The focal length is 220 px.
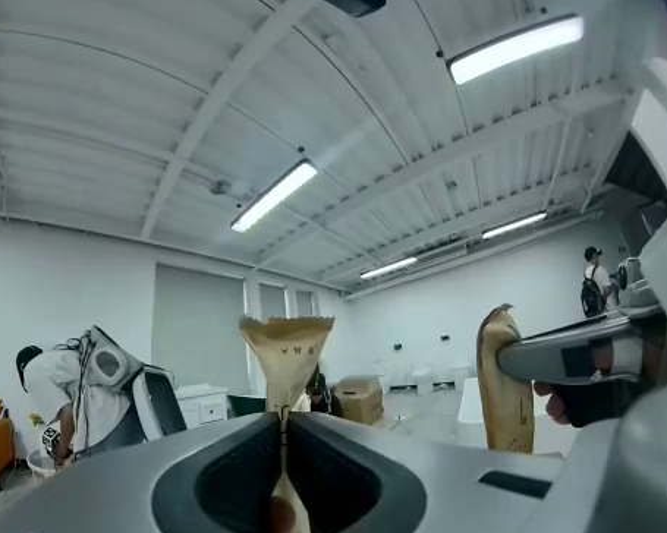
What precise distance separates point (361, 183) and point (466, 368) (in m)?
3.749

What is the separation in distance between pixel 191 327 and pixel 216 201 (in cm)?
173.4

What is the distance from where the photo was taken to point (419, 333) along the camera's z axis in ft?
15.193

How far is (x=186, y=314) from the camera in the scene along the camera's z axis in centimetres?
255.4

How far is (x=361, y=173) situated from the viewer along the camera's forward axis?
7.983ft

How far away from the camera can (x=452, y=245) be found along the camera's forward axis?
4.170 m

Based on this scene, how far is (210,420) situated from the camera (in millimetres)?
1781

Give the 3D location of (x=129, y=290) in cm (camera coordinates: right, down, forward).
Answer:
(-239.9, 20.6, 193.8)

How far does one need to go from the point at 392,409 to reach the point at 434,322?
202.1 centimetres

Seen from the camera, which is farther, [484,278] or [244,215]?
[484,278]

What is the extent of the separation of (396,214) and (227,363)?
3.363 metres

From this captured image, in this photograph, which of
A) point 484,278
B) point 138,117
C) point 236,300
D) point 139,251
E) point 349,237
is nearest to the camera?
point 138,117

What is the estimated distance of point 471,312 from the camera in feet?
13.692

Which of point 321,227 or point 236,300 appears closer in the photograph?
point 321,227

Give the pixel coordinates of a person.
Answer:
(76, 399)

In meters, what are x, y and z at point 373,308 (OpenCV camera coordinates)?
(0.950, 0.968, 5.218)

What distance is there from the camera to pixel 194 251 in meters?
2.689

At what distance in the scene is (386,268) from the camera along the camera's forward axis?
440.0cm

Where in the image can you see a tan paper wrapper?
(288, 344)
